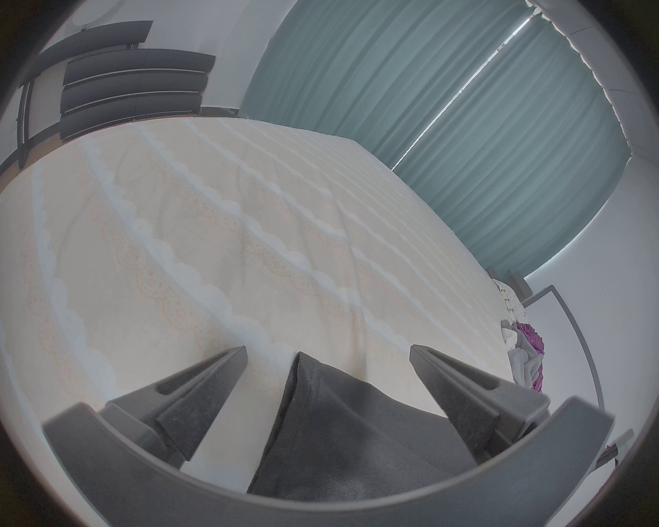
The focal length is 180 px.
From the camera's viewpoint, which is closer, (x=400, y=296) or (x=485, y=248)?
(x=400, y=296)

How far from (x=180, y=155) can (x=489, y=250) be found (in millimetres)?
2052

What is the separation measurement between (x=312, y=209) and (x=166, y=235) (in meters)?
0.167

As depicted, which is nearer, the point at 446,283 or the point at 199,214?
the point at 199,214

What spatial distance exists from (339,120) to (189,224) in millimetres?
1686

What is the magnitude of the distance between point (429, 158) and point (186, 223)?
1603mm

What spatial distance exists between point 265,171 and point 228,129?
14.5 cm

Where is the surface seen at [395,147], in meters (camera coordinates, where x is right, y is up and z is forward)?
(0.537, 0.941, 1.222)

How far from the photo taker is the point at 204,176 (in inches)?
6.20

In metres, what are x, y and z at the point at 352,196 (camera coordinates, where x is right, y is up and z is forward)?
(0.046, 0.130, 0.331)

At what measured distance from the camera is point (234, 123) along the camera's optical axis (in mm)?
276

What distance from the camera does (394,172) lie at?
132.8 centimetres

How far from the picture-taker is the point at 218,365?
65mm

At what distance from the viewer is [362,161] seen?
2.189ft

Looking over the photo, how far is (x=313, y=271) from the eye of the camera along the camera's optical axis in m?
0.164

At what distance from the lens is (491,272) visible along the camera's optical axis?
51.63 inches

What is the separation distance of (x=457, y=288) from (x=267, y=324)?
0.462 meters

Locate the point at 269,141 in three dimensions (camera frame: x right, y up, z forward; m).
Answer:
(-0.118, 0.243, 0.300)

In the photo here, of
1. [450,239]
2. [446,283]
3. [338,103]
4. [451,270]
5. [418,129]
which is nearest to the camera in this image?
[446,283]

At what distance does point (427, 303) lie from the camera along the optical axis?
0.817 ft

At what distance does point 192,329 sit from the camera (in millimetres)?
83

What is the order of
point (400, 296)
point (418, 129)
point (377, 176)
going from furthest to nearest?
1. point (418, 129)
2. point (377, 176)
3. point (400, 296)

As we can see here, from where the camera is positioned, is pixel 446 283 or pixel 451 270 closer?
pixel 446 283
